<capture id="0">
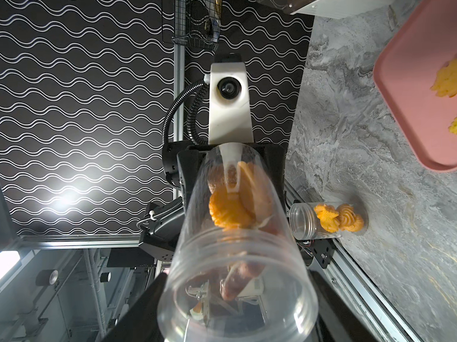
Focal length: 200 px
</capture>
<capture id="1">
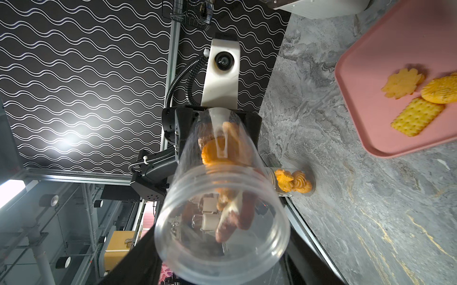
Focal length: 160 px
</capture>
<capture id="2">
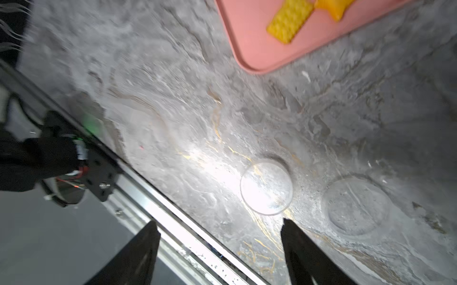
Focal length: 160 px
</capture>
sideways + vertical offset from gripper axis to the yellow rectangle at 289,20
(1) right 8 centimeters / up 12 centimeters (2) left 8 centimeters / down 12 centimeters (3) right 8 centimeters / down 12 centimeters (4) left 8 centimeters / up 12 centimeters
1
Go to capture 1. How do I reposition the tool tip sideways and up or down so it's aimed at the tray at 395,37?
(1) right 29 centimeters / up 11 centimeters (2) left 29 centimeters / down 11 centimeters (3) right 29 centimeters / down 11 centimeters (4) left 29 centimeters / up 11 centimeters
1
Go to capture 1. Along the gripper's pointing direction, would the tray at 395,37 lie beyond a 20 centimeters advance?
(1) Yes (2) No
1
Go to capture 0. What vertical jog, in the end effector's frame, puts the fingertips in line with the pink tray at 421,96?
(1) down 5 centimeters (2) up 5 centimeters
2
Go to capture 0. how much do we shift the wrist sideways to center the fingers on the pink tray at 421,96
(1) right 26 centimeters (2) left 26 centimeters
1
